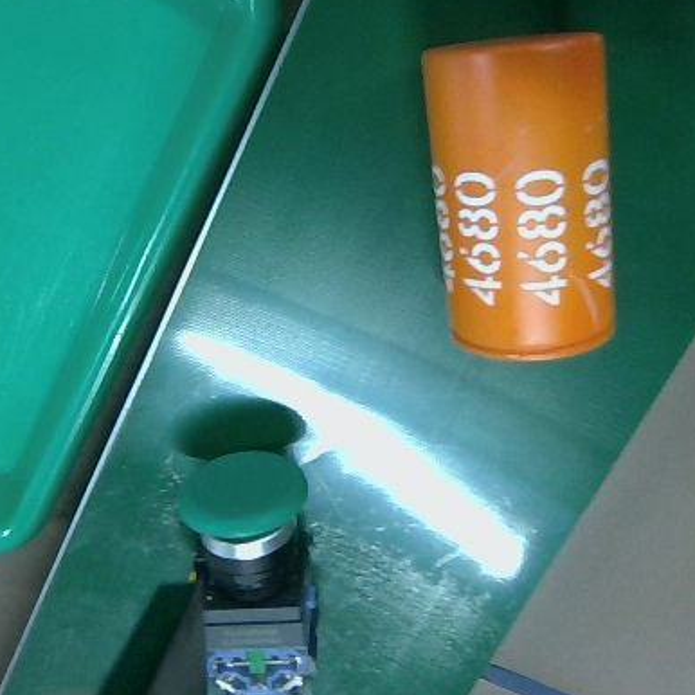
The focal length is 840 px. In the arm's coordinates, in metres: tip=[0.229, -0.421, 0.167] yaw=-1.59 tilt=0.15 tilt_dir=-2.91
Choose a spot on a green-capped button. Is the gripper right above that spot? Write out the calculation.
Green-capped button: pixel (245, 494)
Where the gripper would land: (415, 393)
Offset right in the image ≈ -0.053 m
Offset up in the image ≈ -0.023 m
Image right, in the arm's axes = (cos(yaw), sin(yaw)) = (cos(-1.59), sin(-1.59)) = (-0.019, -1.000)
Image up, in the arm's axes = (-sin(yaw), cos(yaw)) = (1.000, -0.019)
Move = offset right · image right + offset up · image up = -0.053 · (-0.019, -1.000) + (-0.023) · (1.000, -0.019) = (-0.022, 0.053) m
Target = tip + move = (0.229, -0.421) + (-0.022, 0.053) = (0.207, -0.368) m
Length of the move = √((-0.022)² + 0.053²) = 0.057 m
Lined up (within 0.02 m)? 0.057 ≥ 0.02, so no
